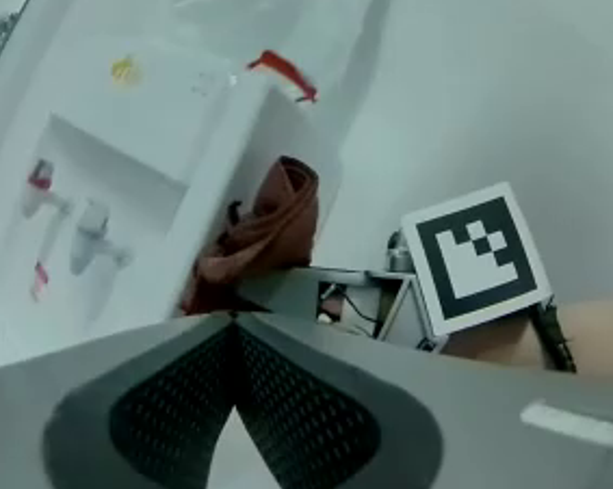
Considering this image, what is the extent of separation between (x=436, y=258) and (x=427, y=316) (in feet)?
0.100

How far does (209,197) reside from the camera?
8.33 inches

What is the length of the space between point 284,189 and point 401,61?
1.190ft

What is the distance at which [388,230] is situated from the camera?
44.8 centimetres

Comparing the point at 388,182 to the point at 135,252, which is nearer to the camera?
the point at 135,252

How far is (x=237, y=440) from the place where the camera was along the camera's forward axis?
1.668 feet

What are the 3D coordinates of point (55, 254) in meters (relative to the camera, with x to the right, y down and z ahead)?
(-0.272, 0.025, 0.301)

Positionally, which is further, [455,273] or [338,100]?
[338,100]

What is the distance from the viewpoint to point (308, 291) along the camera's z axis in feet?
0.687

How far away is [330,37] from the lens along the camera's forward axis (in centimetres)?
34.1

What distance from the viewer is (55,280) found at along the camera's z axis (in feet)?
0.986

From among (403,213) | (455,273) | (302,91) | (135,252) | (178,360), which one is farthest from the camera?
(403,213)

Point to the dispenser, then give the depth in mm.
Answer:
(126, 217), 269 mm

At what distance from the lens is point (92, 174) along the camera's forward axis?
0.891 ft

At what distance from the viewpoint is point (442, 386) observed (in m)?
0.081

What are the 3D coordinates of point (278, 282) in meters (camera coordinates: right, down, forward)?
(-0.017, 0.024, 0.212)

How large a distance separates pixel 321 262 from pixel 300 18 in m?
0.320

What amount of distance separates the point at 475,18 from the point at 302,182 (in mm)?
427
